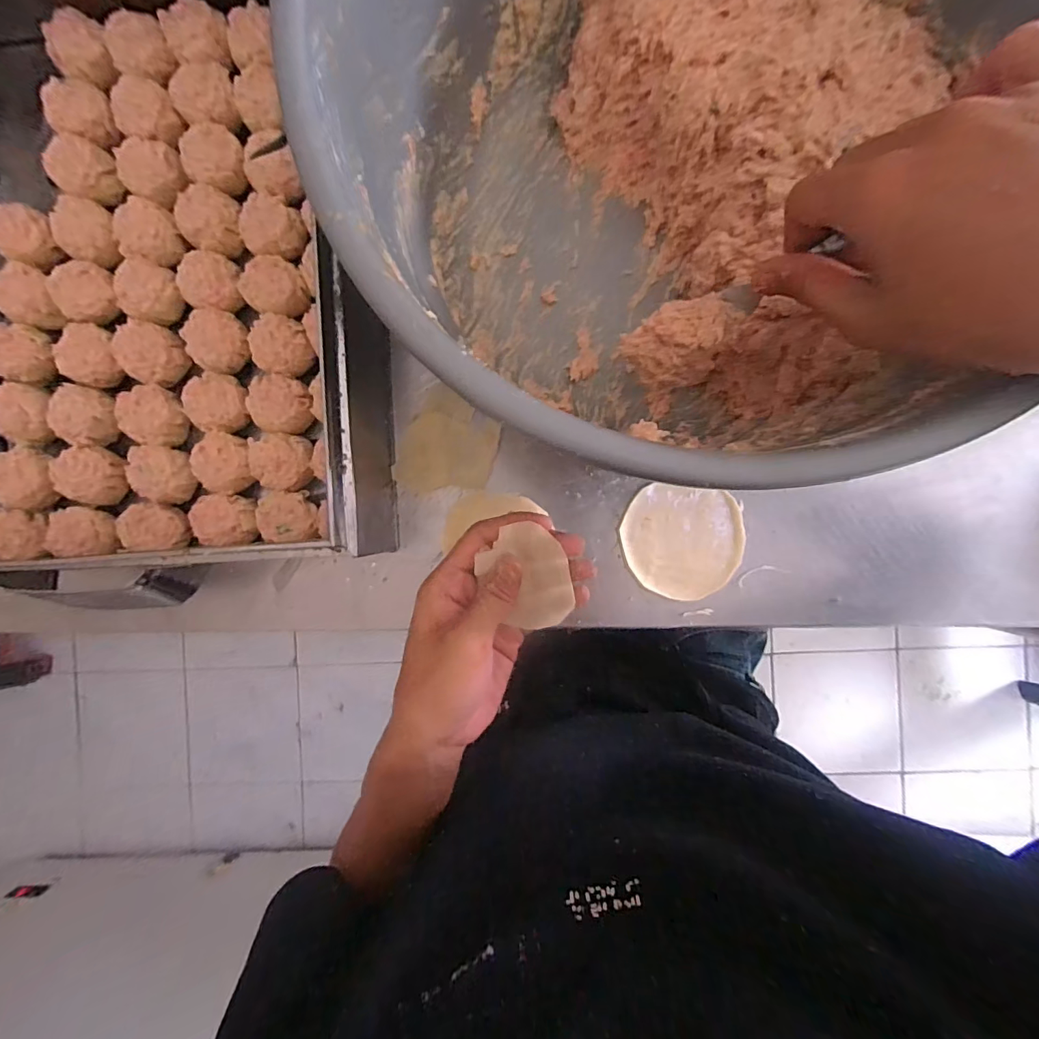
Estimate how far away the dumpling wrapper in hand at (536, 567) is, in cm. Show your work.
Opposite edges: (499, 529), (562, 622)
Real size ≈ 6.9 cm
Size in pixels = √((562 − 499)² + (622 − 529)²) = 112 px
Focal length ≈ 450 px
Depth = focal length × real size ÷ size in pixels = 450 × 6.9 ÷ 112 = 27.7 cm
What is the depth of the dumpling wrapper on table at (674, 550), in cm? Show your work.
Opposite edges: (620, 543), (745, 543)
Real size ≈ 9.4 cm
Size in pixels = 745 − 620 = 125 px
Depth = focal length × real size ÷ size in pixels = 450 × 9.4 ÷ 125 = 33.8 cm
